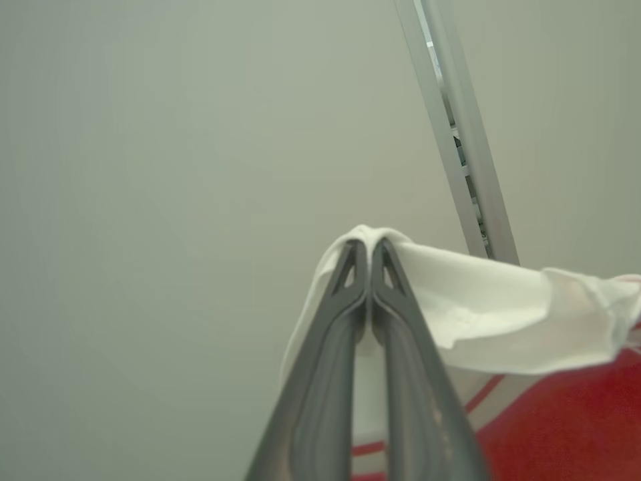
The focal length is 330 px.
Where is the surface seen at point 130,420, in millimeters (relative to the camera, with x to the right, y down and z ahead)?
(-271, 258, 493)

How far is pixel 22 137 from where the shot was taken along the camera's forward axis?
471 millimetres

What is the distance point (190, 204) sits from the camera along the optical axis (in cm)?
48.7

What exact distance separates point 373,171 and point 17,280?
523 mm

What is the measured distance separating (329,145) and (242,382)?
376 millimetres

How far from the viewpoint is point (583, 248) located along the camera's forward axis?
1.676 ft

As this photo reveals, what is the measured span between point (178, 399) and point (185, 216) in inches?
10.42

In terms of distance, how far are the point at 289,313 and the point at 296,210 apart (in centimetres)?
15.5

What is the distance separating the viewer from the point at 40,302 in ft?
1.571

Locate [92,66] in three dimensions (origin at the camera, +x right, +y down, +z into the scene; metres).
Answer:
(-0.321, -0.246, 0.475)

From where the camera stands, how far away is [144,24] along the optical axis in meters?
0.477

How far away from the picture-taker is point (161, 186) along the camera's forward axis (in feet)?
1.589

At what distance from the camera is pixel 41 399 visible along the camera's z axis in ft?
1.586

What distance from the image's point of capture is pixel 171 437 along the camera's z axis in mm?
497

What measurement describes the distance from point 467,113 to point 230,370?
1.783ft

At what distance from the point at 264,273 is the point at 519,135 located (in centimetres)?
46.6

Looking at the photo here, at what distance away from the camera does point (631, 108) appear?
50.4 centimetres

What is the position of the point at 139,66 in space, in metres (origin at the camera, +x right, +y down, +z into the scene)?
(-0.258, -0.249, 0.479)
